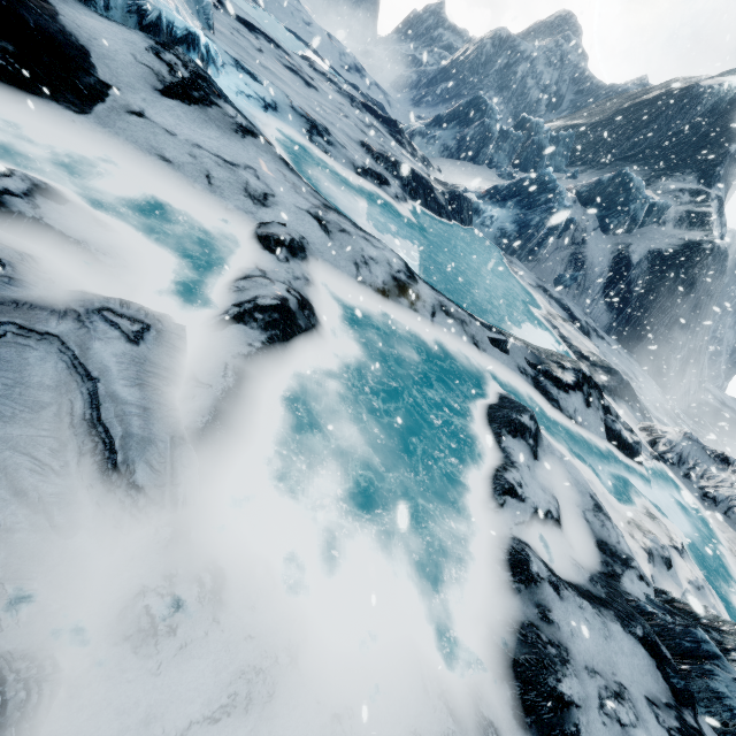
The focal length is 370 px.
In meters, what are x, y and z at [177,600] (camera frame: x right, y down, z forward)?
(-1.19, 1.46, 2.30)

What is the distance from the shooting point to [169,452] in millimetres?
2818

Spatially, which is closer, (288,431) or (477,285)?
(288,431)

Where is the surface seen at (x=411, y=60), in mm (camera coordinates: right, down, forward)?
(9316, -66457, 79500)

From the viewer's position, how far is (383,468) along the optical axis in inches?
180

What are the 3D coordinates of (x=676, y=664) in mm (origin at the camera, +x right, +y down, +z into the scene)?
(3556, 3410, 4238)

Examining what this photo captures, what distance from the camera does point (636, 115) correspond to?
42219 millimetres

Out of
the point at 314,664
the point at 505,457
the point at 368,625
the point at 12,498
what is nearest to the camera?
the point at 12,498

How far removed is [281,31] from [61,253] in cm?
4756

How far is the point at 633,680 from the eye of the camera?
153 inches

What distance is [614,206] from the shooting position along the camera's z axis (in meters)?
32.0

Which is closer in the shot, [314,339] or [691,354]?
[314,339]

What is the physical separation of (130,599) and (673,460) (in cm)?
1664

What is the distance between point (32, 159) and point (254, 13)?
4211 cm

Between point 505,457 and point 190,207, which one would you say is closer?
point 190,207

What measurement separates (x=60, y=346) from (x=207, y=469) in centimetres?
143

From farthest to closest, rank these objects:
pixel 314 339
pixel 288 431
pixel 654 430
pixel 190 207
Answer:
1. pixel 654 430
2. pixel 190 207
3. pixel 314 339
4. pixel 288 431

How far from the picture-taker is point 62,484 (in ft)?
7.64

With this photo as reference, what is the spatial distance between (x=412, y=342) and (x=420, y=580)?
443 centimetres

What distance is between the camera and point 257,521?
3115 mm

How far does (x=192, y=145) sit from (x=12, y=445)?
5.69 metres

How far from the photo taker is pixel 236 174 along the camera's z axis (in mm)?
6359

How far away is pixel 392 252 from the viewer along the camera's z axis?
28.0 ft
